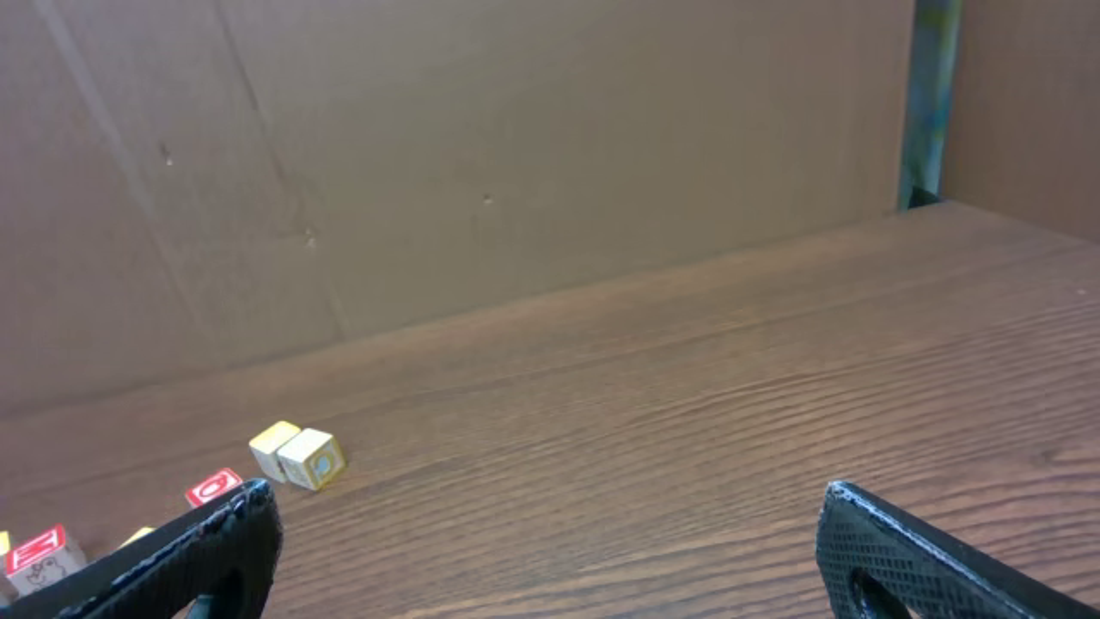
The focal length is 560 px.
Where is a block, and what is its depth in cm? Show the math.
Location: (311, 456)
Opposite edges: (288, 477), (334, 441)
Size in pixels = √((334 - 288)² + (477 - 441)²) = 58 px
Physical size ≈ 4.3 cm
Distance from the camera = focal length · physical size / size in pixels = 560 · 4.3 / 58 = 41.5 cm
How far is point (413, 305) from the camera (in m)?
0.630
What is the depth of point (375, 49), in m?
0.525
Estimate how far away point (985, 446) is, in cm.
32.1
